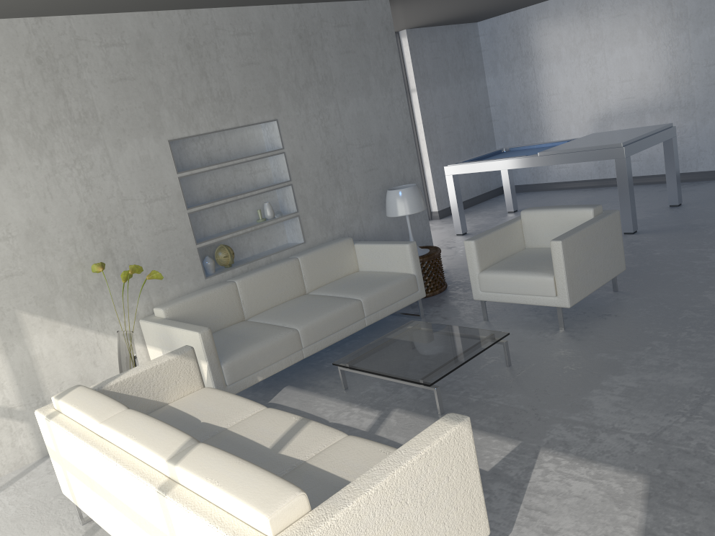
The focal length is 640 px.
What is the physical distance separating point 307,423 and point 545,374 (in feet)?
4.95

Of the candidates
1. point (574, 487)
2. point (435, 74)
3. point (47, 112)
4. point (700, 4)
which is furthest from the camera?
point (435, 74)

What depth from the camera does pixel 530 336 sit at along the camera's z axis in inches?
161

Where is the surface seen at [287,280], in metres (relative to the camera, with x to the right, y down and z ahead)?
(-0.52, 0.09, 4.71)

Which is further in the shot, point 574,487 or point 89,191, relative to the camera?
point 89,191

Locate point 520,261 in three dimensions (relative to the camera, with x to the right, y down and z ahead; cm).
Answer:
(112, -4, 441)

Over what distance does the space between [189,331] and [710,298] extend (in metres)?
3.25

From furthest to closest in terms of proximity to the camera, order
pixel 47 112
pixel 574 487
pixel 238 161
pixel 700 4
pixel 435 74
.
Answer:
1. pixel 435 74
2. pixel 700 4
3. pixel 238 161
4. pixel 47 112
5. pixel 574 487

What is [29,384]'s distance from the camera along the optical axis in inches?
148

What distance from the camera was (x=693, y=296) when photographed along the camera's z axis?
420 centimetres

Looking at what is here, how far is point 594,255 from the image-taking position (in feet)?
13.8

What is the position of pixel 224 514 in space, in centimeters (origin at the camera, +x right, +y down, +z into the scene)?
(-37, 68, 177)

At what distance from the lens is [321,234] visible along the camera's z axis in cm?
523

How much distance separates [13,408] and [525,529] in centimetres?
296

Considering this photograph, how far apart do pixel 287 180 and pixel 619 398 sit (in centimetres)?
294

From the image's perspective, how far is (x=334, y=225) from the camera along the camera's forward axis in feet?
17.4

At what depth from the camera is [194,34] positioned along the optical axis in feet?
14.5

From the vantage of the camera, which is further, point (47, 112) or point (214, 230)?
point (214, 230)

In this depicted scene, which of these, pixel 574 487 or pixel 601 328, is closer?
pixel 574 487

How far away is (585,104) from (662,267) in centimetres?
417

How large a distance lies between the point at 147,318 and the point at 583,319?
285cm

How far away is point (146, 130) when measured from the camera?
13.8 ft

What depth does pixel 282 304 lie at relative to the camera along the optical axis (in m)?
4.65
